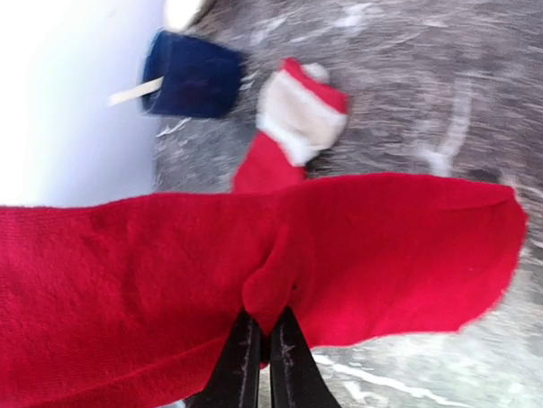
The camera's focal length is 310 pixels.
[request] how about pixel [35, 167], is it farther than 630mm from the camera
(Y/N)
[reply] N.
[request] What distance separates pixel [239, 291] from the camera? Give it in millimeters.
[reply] Depth: 85mm.
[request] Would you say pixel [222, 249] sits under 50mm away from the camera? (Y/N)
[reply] N.
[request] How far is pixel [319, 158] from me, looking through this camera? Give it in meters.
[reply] About 0.218m from the camera.
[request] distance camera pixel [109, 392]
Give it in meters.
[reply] Estimated at 0.070m.
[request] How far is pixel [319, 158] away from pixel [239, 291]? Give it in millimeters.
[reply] They're about 152mm apart.
